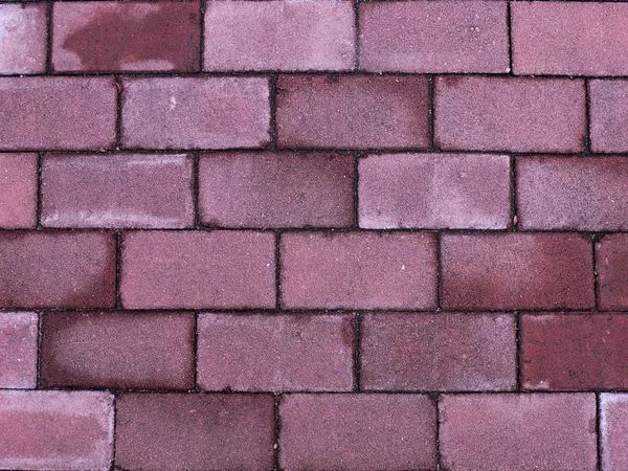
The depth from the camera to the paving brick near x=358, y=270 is 1096 millimeters.
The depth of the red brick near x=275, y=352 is 1091 millimeters.
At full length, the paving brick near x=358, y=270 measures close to 197 millimeters.
